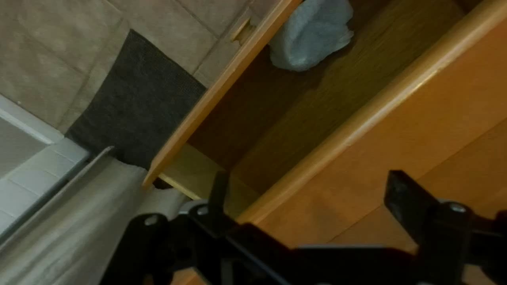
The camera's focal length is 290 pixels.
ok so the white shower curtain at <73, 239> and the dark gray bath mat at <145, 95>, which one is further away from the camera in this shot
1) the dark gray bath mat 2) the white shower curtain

1)

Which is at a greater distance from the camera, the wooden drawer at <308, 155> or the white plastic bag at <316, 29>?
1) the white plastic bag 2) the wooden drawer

1)

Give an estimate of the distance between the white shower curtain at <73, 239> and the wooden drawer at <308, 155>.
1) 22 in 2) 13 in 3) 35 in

3)

